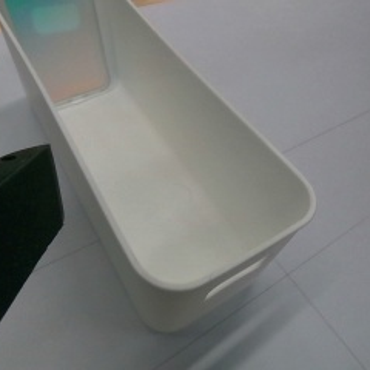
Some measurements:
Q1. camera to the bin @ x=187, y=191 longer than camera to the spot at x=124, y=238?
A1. yes

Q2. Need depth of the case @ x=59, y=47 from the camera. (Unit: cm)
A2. The depth is 31.3 centimetres.

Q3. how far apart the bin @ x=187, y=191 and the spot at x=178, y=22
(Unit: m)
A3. I get 0.281 metres.

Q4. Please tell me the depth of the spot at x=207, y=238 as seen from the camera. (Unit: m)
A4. Close to 0.251 metres.

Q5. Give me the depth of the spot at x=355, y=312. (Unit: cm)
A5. 22.6 centimetres from the camera.

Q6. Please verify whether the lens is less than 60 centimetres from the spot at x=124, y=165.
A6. yes

